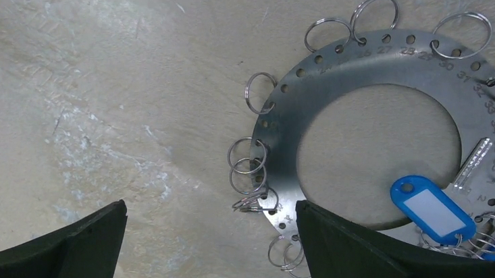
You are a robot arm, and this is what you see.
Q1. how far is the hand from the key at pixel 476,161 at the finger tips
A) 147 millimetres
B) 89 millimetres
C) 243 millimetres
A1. A

